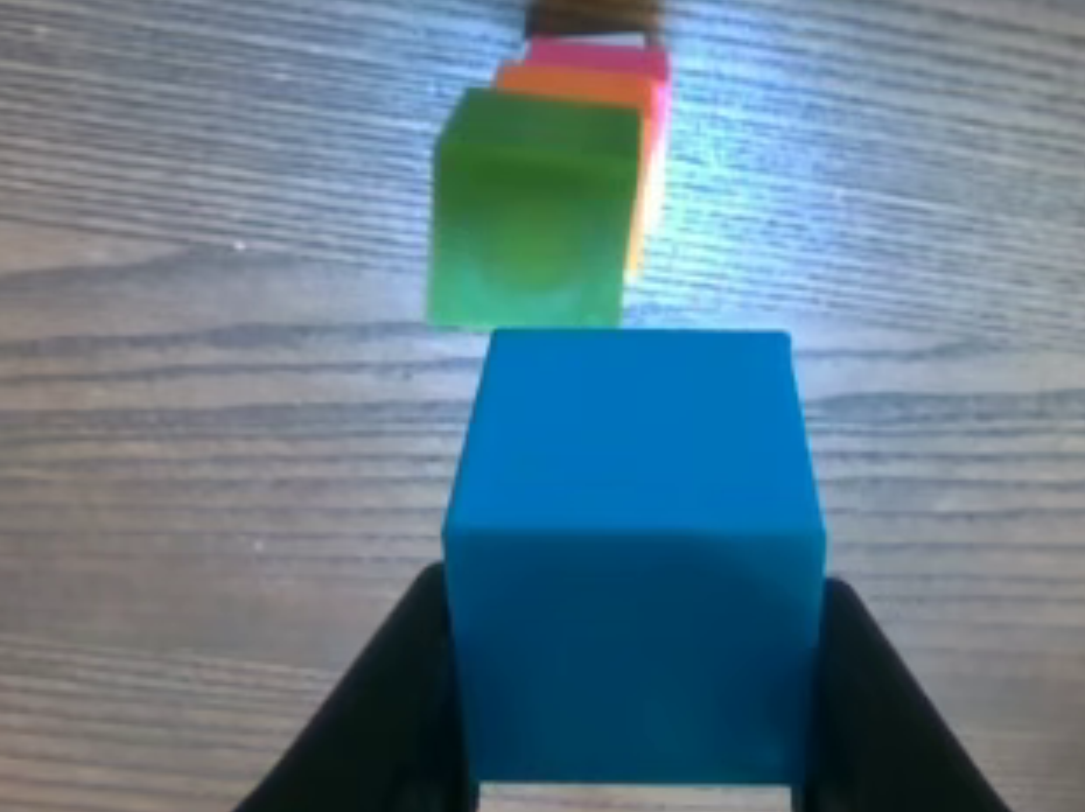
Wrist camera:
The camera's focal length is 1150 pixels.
If I drew a straight line from the green cube near (540, 159) to the blue cube near (631, 530), how long would it be? Answer: about 0.08 m
Does the blue cube near (631, 530) stretch wider than 0.012 m? True or false? Answer: true
The blue cube near (631, 530) and the green cube near (540, 159): which one is nearer to the camera? Answer: the blue cube
